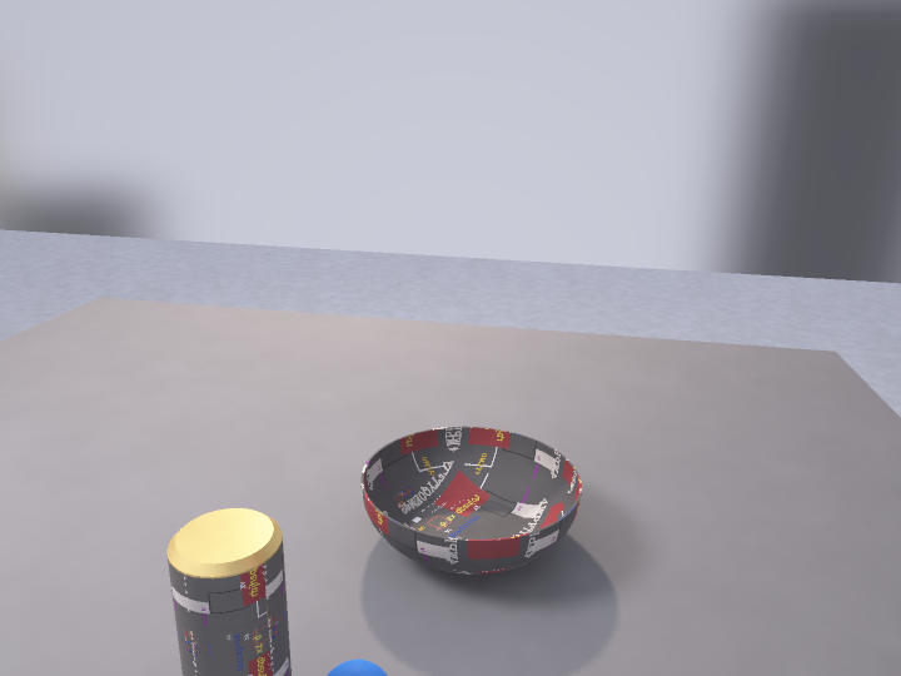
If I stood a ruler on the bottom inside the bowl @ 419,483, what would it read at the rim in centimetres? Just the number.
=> 5.1
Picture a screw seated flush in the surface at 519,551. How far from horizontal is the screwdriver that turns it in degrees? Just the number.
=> 13
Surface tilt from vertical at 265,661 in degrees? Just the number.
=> 0
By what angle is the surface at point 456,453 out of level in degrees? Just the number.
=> 64
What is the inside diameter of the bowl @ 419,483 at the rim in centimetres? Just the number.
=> 16.6
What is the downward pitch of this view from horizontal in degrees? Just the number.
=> 19
